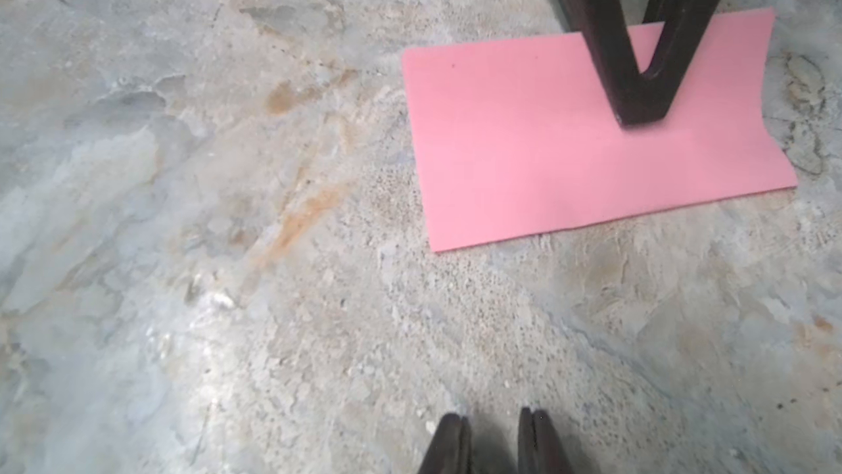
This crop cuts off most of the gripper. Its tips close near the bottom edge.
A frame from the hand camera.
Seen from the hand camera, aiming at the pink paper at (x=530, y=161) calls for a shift up.
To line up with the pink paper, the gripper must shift right.
